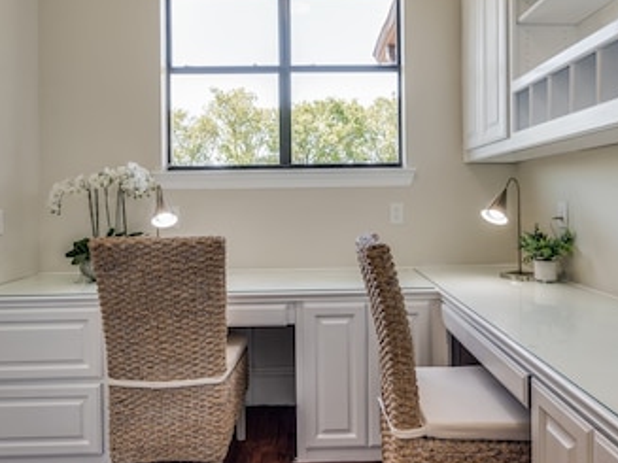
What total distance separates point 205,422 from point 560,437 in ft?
4.14

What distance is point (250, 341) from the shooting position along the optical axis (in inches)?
109

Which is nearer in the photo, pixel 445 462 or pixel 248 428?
pixel 445 462

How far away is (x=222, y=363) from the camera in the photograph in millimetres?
1915

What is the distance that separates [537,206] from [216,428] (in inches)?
70.5

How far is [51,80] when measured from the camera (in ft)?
8.78

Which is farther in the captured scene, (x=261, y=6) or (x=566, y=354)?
(x=261, y=6)

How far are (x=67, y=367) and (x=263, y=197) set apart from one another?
1191 millimetres

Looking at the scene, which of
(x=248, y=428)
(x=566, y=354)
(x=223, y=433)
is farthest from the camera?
(x=248, y=428)

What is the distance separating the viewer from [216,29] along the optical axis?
2752 mm

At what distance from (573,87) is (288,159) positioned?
5.06 feet

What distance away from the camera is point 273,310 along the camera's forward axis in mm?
2192

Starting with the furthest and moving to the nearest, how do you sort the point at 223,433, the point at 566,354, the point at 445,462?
the point at 223,433 > the point at 445,462 > the point at 566,354

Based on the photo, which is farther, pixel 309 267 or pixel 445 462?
pixel 309 267

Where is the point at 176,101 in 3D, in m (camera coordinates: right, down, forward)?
(-0.72, -0.73, 2.77)

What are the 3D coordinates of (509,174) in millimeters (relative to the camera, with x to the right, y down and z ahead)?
(1091, -312, 2682)

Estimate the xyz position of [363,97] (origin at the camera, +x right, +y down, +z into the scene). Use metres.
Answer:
(0.31, -0.75, 2.76)

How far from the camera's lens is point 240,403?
7.40ft

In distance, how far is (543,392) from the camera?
1.17m

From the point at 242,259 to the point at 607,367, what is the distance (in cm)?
191

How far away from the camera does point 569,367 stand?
1.11 meters

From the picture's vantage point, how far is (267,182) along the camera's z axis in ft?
8.79

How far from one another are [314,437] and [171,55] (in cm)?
208
